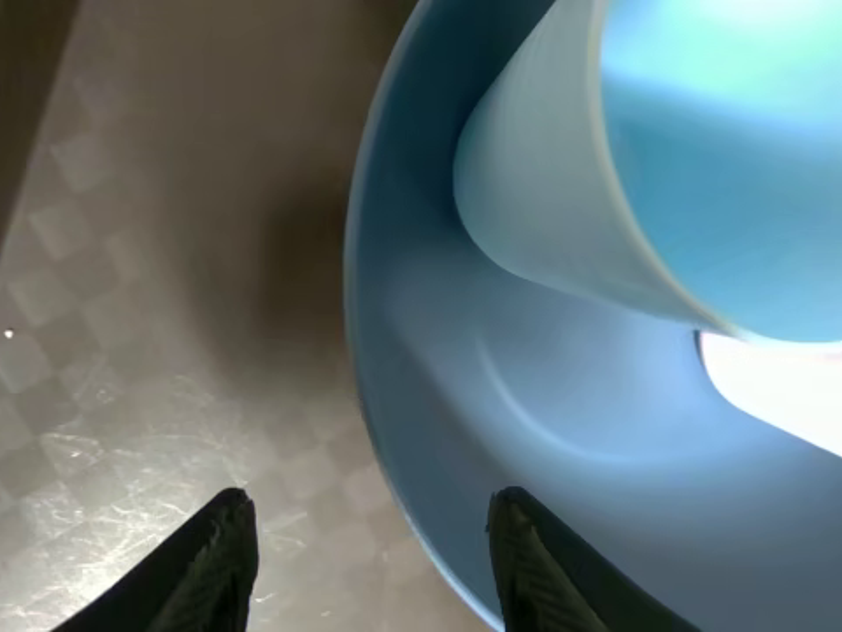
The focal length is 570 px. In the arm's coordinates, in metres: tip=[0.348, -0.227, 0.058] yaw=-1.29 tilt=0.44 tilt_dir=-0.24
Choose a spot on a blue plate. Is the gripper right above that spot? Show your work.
Blue plate: pixel (535, 388)
Where the gripper would land: (310, 420)
Offset right in the image ≈ 0.065 m
Offset up in the image ≈ 0.007 m
Image right, in the arm's axes = (cos(yaw), sin(yaw)) = (cos(-1.29), sin(-1.29)) = (0.277, -0.961)
Image up, in the arm's axes = (-sin(yaw), cos(yaw)) = (0.961, 0.277)
Move = offset right × image right + offset up × image up = 0.065 × (0.277, -0.961) + 0.007 × (0.961, 0.277) = (0.025, -0.061) m
Goal = tip + move = (0.348, -0.227) + (0.025, -0.061) = (0.373, -0.288) m
Distance to move = √(0.025² + (-0.061)²) = 0.066 m
Lined up (within 0.02 m)? 0.066 ≥ 0.02, so no
